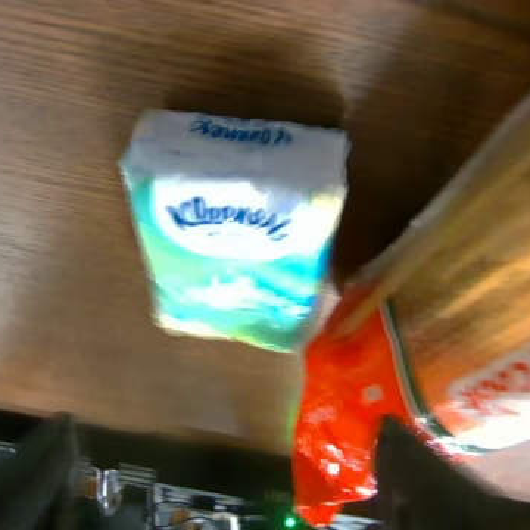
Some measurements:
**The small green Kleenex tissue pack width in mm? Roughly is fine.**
about 51 mm

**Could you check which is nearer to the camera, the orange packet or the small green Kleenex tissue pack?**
the orange packet

